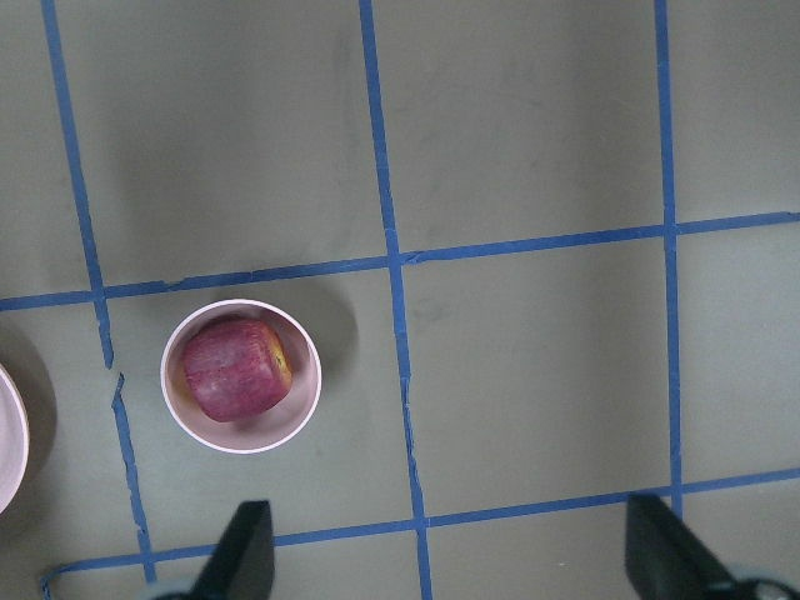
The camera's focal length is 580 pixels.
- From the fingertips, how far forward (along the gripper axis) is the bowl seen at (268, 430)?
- I'd say 11.3in.
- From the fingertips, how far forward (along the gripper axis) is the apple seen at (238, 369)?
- I'd say 10.5in.
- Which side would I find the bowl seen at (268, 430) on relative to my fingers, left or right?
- From what I can see, left.
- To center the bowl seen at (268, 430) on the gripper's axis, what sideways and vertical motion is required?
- It's 4.7in left and 2.9in down in the gripper's frame.
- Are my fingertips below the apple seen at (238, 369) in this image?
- Yes.
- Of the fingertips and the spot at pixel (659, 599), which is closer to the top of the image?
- The fingertips are closer to the top edge than the spot at pixel (659, 599).
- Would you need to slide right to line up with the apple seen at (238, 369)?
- No.
